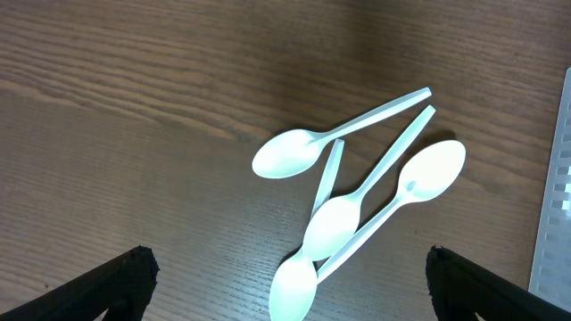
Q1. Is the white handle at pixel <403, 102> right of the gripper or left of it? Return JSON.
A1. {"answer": "right"}

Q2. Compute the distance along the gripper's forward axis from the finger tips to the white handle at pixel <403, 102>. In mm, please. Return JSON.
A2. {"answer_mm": 179}

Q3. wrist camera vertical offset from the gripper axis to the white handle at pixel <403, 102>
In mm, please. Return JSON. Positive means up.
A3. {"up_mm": 7}

